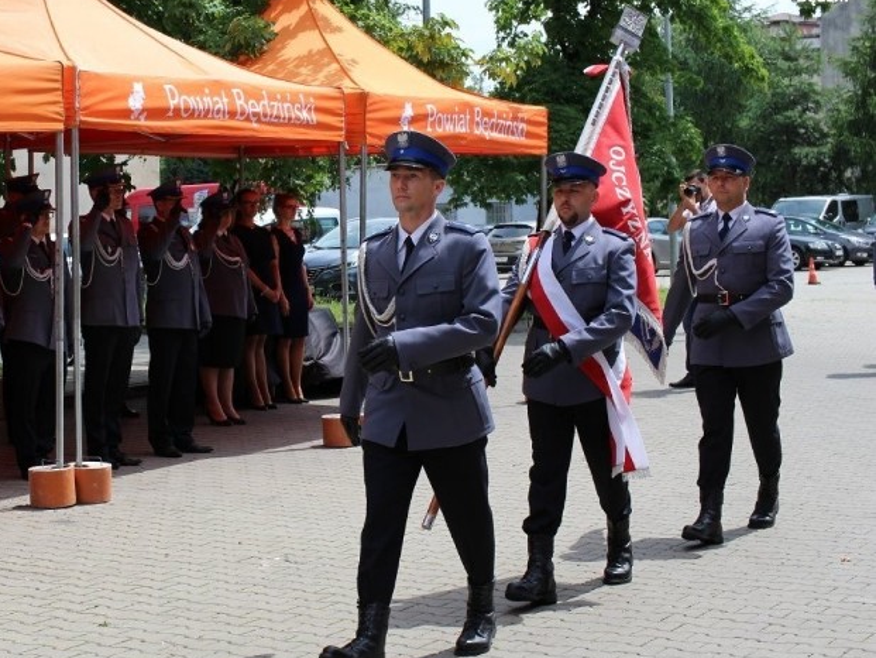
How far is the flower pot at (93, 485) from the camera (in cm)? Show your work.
Endpoints: (93, 460), (93, 504)
True size ≈ 26.3 cm
Size in pixels = 504 - 460 = 44 px
Focal length ≈ 1730 px
Depth = focal length · true size / size in pixels = 1730 · 26.3 / 44 = 1034.1 cm
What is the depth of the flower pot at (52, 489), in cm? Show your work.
Endpoints: (28, 486), (75, 486)
True size ≈ 27.8 cm
Size in pixels = 75 - 28 = 47 px
Depth = focal length · true size / size in pixels = 1730 · 27.8 / 47 = 1023.3 cm
